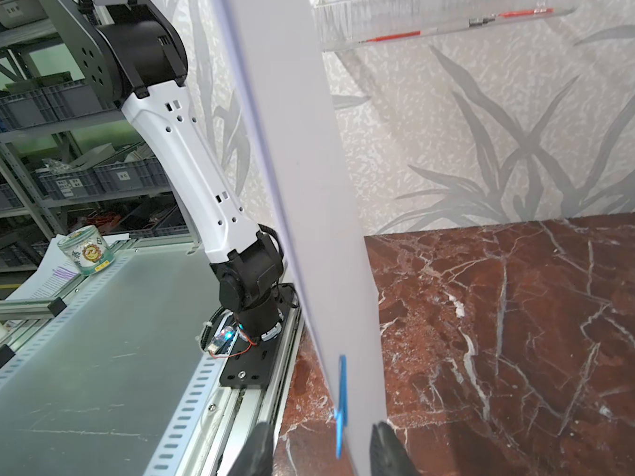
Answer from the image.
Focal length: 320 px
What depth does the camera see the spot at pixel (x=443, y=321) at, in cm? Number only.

45.1

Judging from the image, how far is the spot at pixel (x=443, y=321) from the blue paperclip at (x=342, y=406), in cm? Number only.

40.4

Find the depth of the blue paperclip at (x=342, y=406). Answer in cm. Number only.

9.2

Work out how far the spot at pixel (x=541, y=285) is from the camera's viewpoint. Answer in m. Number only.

0.473

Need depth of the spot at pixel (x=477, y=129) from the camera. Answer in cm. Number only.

62.4

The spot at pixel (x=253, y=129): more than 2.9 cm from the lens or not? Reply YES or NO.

YES.

